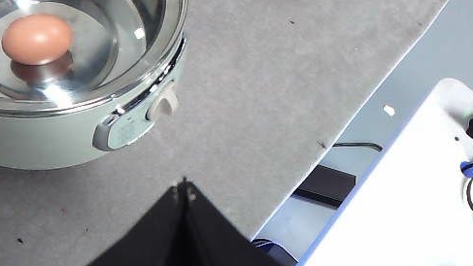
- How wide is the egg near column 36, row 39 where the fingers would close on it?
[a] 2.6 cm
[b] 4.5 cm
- b
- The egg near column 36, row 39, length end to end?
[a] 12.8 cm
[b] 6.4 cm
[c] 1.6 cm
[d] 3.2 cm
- b
